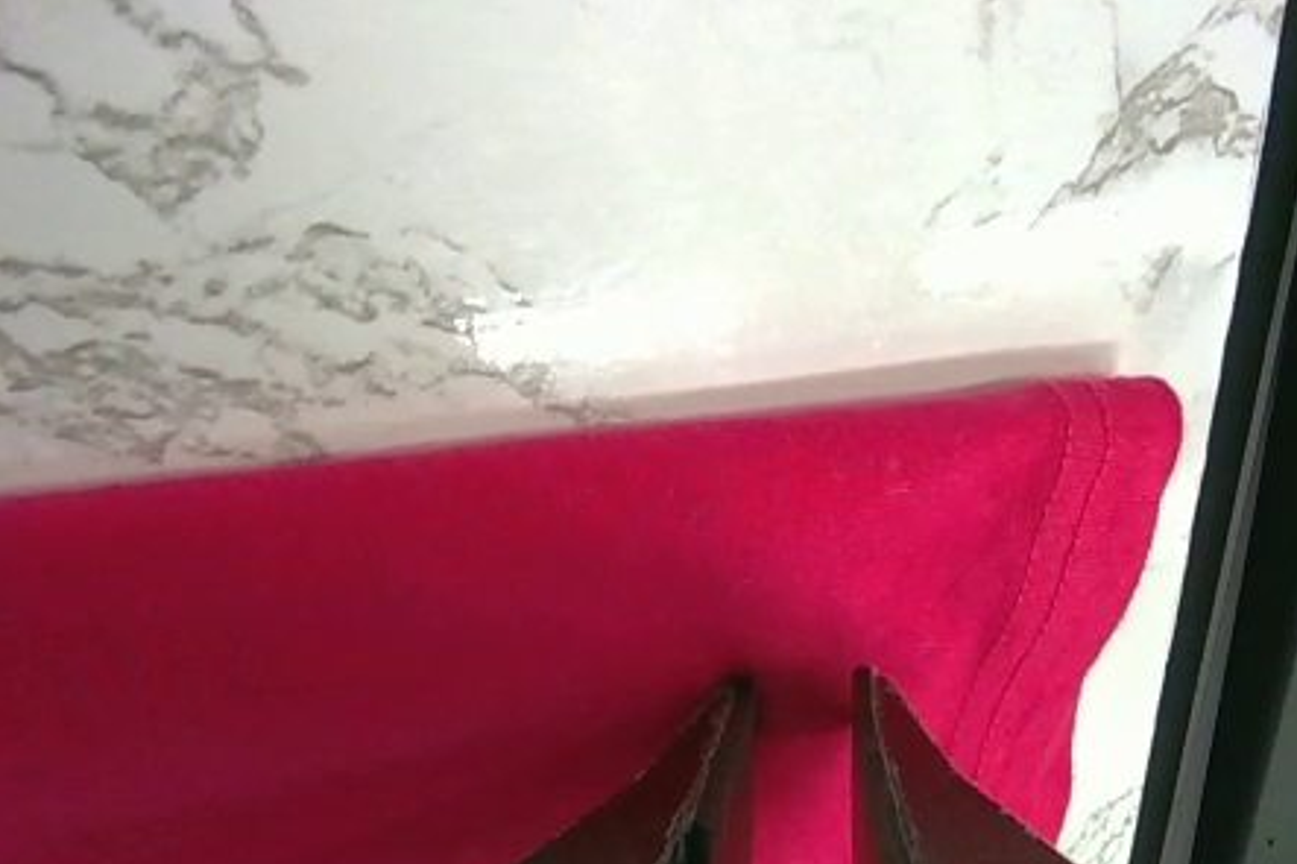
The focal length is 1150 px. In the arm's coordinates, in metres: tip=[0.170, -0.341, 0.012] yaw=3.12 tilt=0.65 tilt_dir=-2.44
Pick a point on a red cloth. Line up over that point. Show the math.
Red cloth: pixel (294, 678)
Spot straight below the gripper: (789, 702)
Gap right in the picture: about -0.056 m
Gap up in the picture: about 0.022 m
Picture right, in the arm's axes = (cos(yaw), sin(yaw)) = (cos(3.12), sin(3.12)) = (-1.000, 0.022)
Picture up, in the arm's axes = (-sin(yaw), cos(yaw)) = (-0.022, -1.000)
Move = gap right * picture right + gap up * picture up = -0.056 * (-1.000, 0.022) + 0.022 * (-0.022, -1.000) = (0.056, -0.023) m
Goal = tip + move = (0.170, -0.341) + (0.056, -0.023) = (0.226, -0.364) m
Length of the move = sqrt(0.056^2 + (-0.023)^2) = 0.061 m
Lined up already (within 0.02 m)? 0.061 >= 0.02, so no
